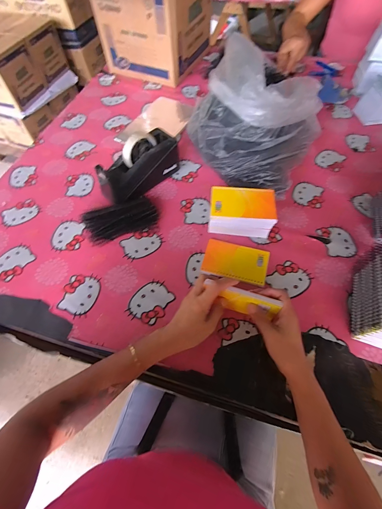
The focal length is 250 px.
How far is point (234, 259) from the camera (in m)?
0.512
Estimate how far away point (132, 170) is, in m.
0.555
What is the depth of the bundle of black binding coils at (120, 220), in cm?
55.7
